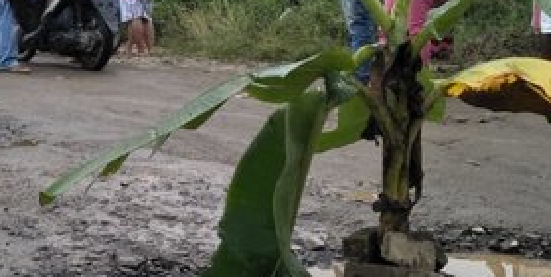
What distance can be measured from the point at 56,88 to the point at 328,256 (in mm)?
3981

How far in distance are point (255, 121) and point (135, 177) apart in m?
1.50

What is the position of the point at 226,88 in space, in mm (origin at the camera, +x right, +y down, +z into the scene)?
(-113, -114, 2223)

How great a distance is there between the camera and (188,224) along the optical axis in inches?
128

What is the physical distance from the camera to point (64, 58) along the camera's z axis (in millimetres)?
8637

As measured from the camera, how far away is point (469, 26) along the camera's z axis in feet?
27.8

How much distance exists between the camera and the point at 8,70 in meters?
7.43

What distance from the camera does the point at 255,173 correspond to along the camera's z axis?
8.31 ft

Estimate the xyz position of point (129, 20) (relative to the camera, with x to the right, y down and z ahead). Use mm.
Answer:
(-1338, -1081, 8907)

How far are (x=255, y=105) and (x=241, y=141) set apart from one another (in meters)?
1.13

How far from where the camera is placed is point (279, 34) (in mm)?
8979

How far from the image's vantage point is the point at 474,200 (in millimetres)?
3673

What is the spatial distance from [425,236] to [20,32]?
6027 mm

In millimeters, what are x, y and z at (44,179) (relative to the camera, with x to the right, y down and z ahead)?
(-916, 160, 3803)

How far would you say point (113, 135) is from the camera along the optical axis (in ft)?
15.9

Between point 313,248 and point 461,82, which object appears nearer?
point 461,82

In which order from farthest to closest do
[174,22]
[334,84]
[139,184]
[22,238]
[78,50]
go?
[174,22] > [78,50] > [139,184] > [22,238] > [334,84]

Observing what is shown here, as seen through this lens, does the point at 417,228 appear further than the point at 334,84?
Yes

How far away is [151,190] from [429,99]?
1443 mm

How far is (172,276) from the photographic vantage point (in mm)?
2752

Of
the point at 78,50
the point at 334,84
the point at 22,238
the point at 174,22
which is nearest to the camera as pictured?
the point at 334,84

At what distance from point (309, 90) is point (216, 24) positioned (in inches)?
274
